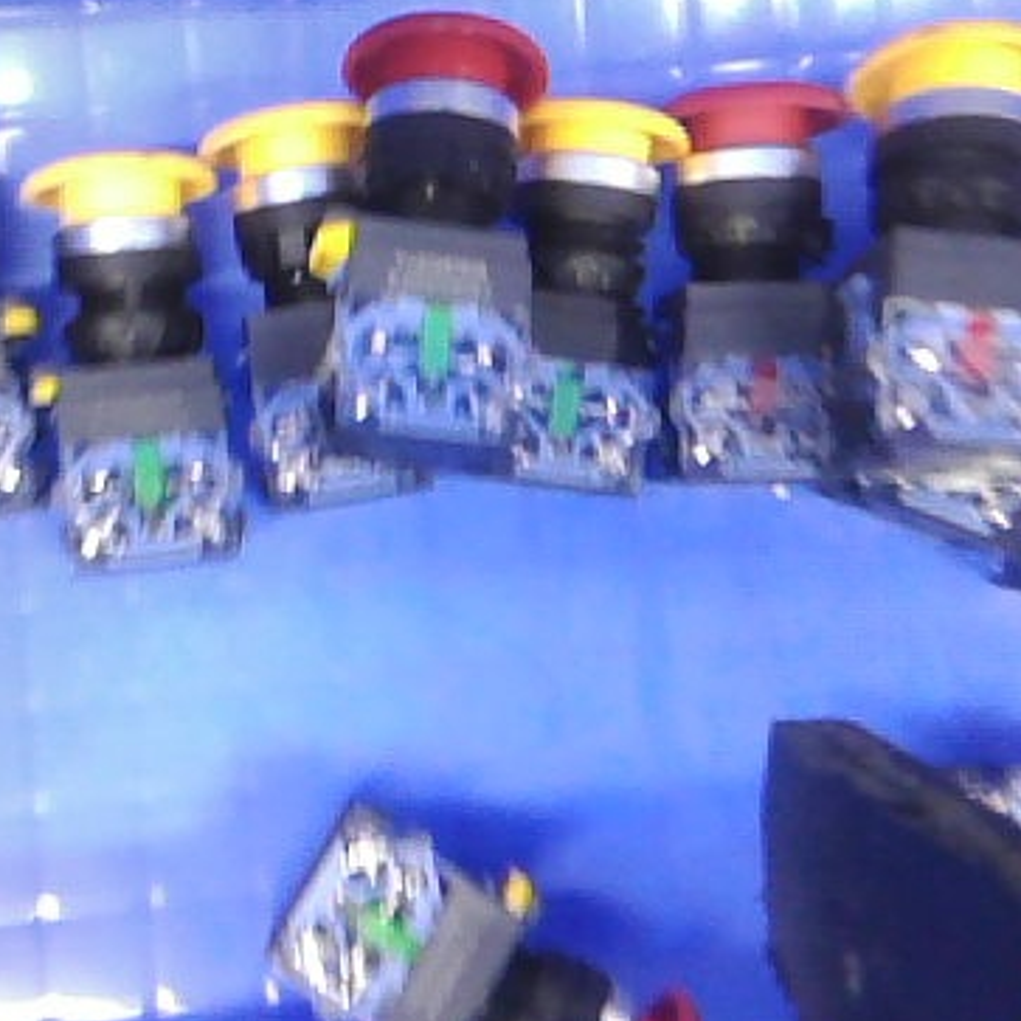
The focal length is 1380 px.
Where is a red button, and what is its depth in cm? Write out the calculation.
Location: (468, 46)
Edges: (347, 52), (547, 63)
Apparent size = sqrt((547 - 347)**2 + (63 - 52)**2) = 200 px
Physical size ~ 3.6 cm
Depth = focal length * physical size / apparent size = 1380 * 3.6 / 200 = 24.8 cm
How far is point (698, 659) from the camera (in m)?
0.292
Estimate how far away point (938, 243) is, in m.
0.244
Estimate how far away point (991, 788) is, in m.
0.268
